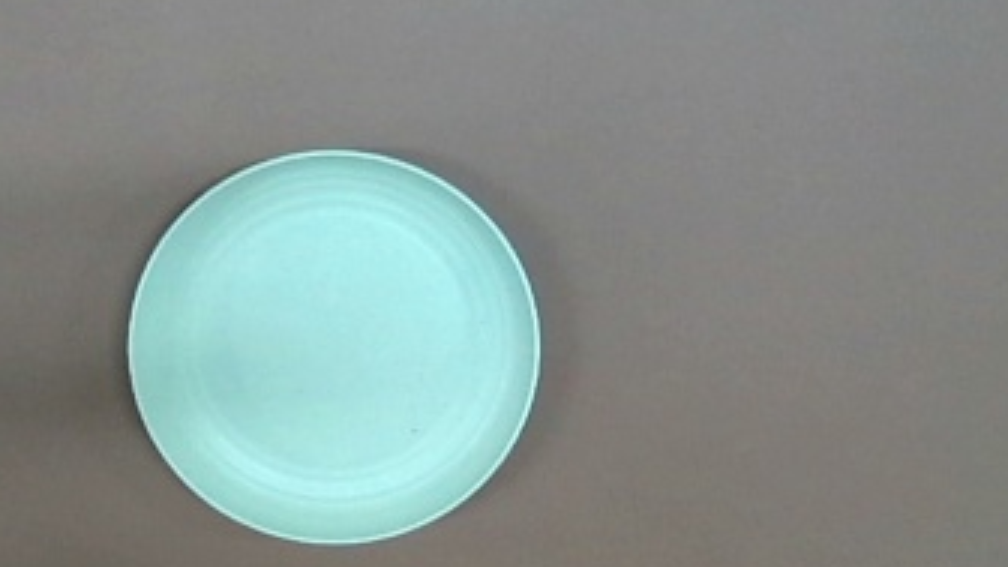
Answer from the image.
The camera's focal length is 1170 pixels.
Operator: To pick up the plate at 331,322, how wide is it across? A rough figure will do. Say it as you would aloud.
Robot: twenty-two centimetres
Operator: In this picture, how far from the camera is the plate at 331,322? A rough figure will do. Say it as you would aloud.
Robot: sixty-five centimetres
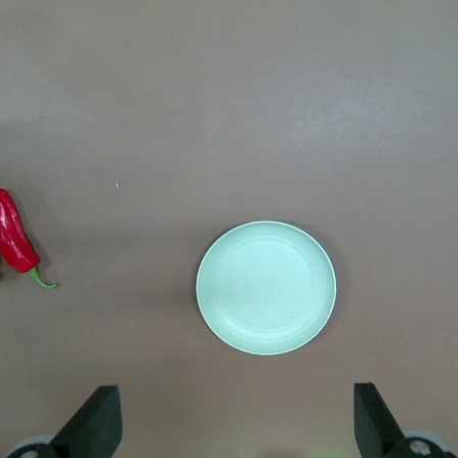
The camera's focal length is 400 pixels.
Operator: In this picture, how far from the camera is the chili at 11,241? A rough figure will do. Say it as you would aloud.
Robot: sixty-one centimetres
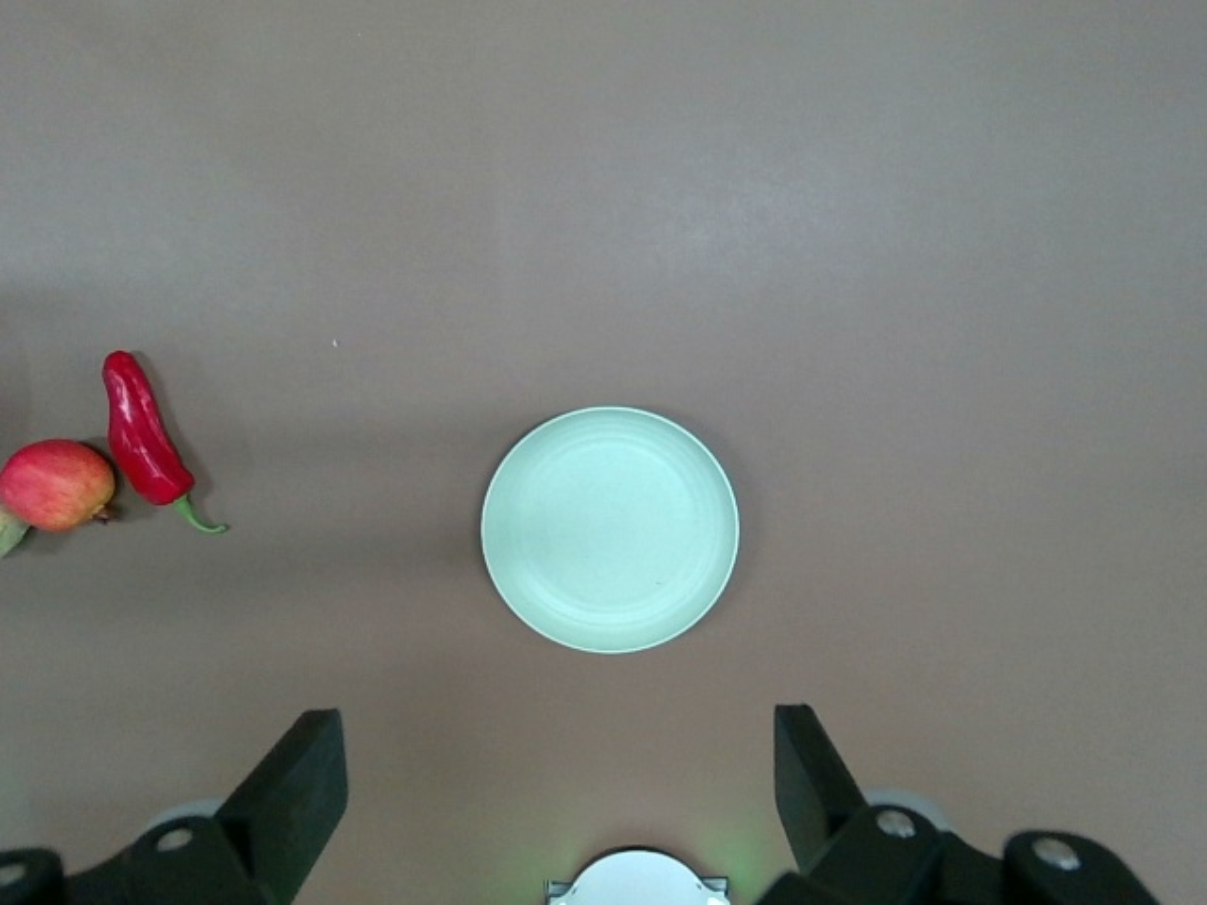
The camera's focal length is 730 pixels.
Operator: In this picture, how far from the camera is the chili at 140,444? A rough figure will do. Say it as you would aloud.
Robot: sixty-one centimetres
